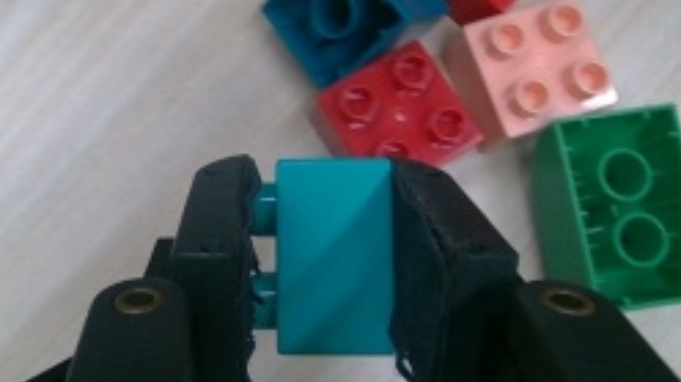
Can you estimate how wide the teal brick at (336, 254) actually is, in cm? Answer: 1.9 cm
